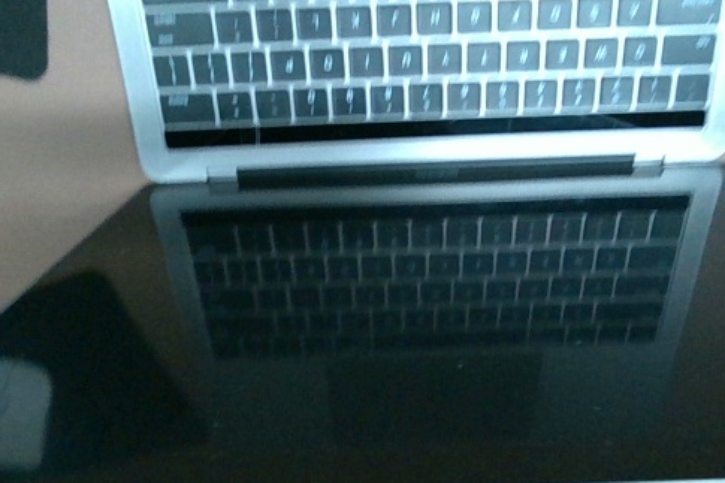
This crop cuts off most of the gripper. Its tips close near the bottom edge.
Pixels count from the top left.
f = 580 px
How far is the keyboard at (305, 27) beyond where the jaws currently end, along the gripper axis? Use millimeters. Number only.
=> 120
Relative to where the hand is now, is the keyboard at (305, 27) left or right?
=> left
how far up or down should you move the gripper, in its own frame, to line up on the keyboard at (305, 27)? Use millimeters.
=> 154 up
